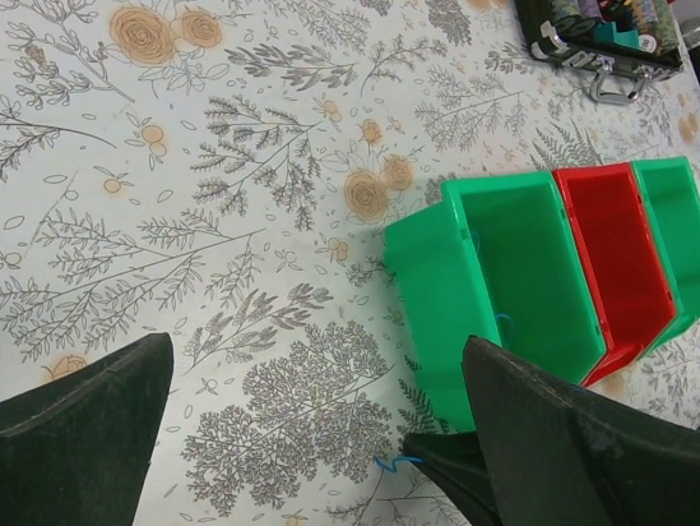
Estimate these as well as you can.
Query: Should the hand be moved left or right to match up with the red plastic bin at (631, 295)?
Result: right
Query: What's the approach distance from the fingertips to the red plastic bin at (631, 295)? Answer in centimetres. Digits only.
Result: 20.0
